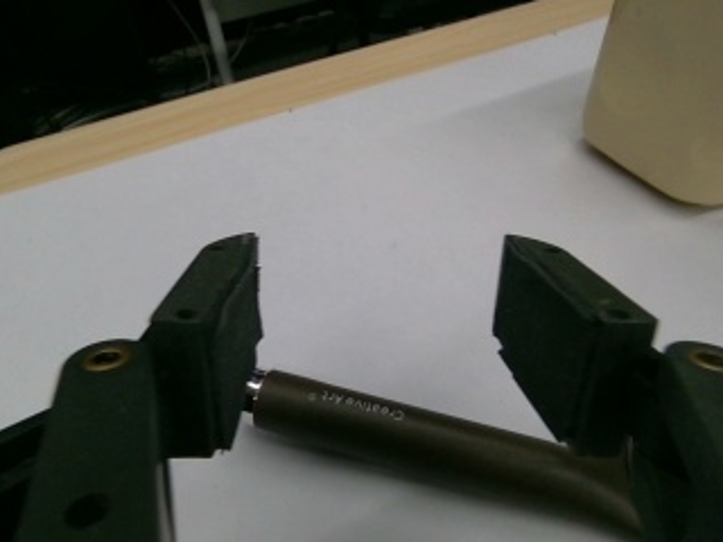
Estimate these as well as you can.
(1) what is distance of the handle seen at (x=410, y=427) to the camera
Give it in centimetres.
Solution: 14.3 centimetres
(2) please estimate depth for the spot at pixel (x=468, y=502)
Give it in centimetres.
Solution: 14.3 centimetres
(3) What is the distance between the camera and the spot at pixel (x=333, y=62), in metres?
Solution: 0.390 metres
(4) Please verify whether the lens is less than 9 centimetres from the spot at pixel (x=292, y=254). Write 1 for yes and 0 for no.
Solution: 0
